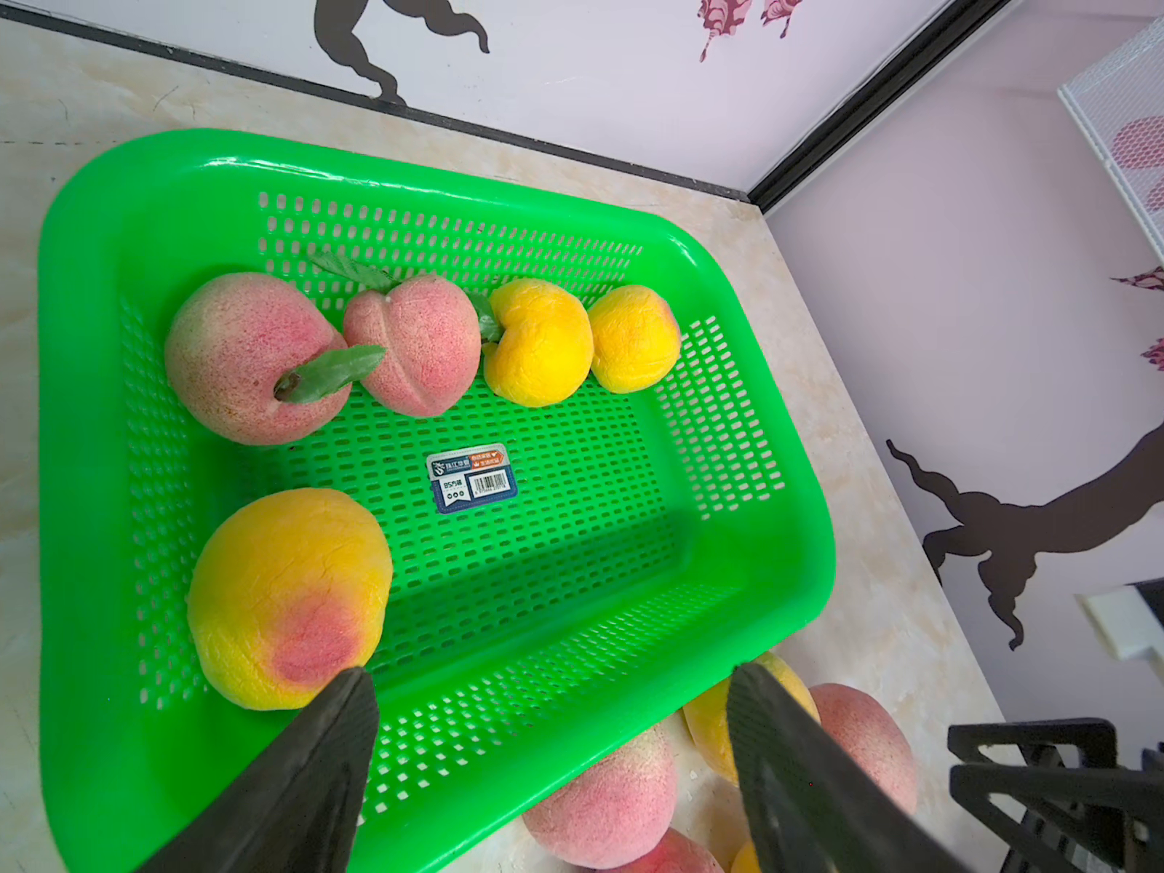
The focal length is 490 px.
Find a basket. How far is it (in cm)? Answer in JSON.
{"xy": [68, 303], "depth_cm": 15.3}
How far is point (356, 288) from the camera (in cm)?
25.4
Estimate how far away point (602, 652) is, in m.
0.254
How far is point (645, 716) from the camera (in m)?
0.203
